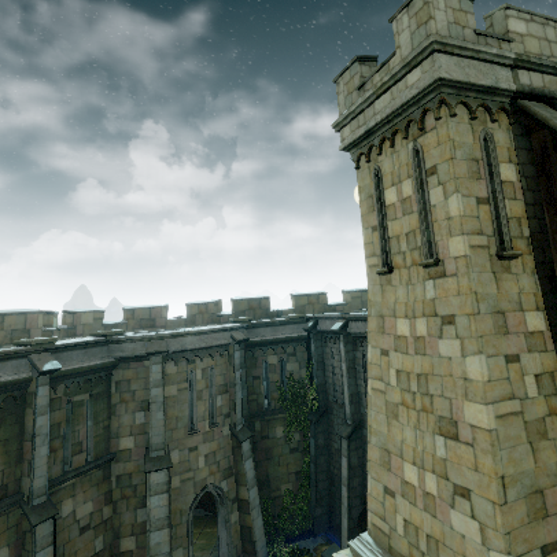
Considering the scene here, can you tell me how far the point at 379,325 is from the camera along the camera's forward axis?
34.4ft

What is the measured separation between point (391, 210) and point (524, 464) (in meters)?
5.39

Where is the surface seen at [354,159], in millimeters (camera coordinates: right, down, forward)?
(2021, -3147, 11079)

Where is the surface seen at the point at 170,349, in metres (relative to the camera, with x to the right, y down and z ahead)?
(-4.42, 2.80, 19.52)

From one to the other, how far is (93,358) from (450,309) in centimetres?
1472

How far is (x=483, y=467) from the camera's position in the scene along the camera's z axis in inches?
295

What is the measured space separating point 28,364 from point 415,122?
48.1 ft

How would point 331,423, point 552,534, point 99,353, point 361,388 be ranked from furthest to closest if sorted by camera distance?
point 331,423 > point 361,388 > point 99,353 > point 552,534

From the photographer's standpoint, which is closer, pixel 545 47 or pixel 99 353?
pixel 545 47

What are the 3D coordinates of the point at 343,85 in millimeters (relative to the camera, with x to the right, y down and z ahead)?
(1749, -5160, 11004)

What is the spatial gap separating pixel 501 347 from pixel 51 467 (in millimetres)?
15638

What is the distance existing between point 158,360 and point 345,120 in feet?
42.6

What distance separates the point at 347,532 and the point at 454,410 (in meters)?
14.2

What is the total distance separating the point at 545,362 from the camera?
7.97 meters

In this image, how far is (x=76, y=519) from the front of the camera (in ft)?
57.3

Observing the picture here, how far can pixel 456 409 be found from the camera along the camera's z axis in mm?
8076

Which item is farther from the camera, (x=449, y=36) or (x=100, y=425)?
(x=100, y=425)

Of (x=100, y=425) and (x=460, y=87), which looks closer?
(x=460, y=87)

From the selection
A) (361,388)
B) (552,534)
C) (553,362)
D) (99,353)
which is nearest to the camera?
(552,534)

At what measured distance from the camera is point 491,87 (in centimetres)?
803

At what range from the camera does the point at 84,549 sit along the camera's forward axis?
17.6m

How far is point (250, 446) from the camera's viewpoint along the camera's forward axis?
71.8 ft

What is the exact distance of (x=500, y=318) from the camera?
779 cm
